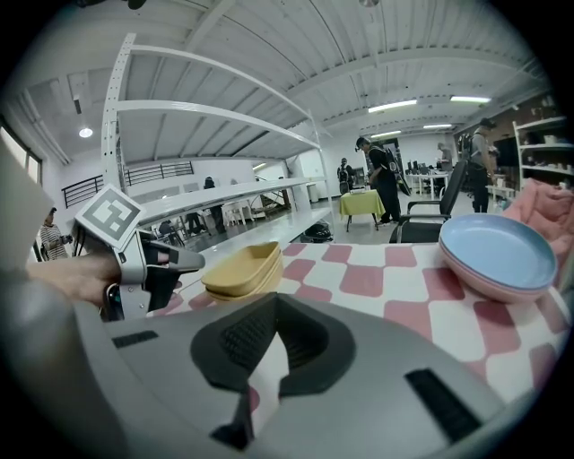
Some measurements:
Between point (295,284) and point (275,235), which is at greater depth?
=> point (275,235)
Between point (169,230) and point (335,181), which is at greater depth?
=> point (335,181)
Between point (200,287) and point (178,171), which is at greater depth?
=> point (178,171)
